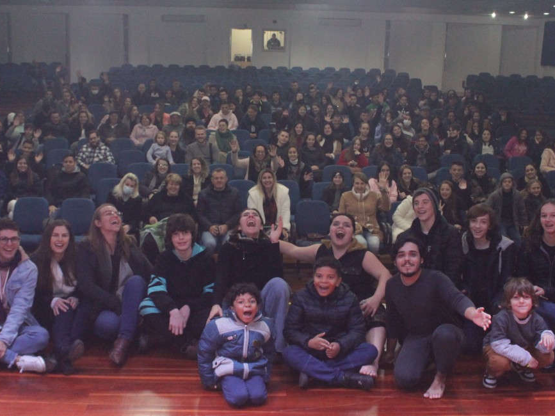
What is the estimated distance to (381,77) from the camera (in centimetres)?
1839

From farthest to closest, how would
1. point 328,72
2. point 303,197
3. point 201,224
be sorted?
point 328,72 → point 303,197 → point 201,224

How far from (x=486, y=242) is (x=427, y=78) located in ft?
57.5

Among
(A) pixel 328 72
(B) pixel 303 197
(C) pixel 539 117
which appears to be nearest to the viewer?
(B) pixel 303 197

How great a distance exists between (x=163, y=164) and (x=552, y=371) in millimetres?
4138

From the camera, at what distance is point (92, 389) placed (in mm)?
3897

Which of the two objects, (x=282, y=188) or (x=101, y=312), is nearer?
(x=101, y=312)

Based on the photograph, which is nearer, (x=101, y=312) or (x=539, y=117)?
(x=101, y=312)

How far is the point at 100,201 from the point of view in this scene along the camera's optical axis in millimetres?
7269

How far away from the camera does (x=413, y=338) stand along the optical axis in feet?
13.4

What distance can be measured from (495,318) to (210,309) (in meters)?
1.70

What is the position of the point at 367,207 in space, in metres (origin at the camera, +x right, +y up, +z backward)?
(0.83, 0.00, -6.66)

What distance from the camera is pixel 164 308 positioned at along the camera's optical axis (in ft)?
14.3

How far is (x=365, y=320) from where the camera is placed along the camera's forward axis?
14.0 ft

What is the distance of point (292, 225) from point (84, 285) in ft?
8.90

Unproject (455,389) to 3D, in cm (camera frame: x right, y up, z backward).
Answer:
(99, -101, -402)

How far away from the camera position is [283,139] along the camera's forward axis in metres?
8.69

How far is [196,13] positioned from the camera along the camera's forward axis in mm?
20011

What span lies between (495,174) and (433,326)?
476 centimetres

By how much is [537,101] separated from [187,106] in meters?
8.53

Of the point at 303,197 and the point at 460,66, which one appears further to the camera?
the point at 460,66

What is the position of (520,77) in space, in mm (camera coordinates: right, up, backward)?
(6130, 3283, -18230)

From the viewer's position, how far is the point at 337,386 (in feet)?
13.1
